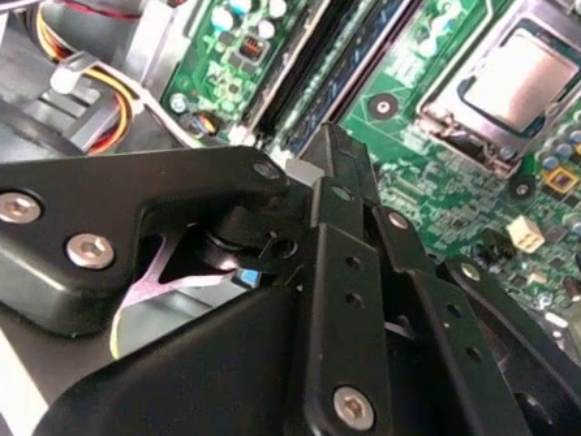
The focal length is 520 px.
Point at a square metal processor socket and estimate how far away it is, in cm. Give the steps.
Pixel: (524, 74)
Edge pixels: (495, 118), (546, 45)
Span in pixels = √((546 − 495)² + (118 − 45)²) = 89 px
Real span ≈ 3.3 cm
Distance from the camera = focal length × real span ÷ span in pixels = 520 × 3.3 ÷ 89 = 19.3 cm
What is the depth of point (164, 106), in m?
0.220
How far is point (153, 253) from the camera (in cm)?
10.0
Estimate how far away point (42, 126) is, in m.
0.158
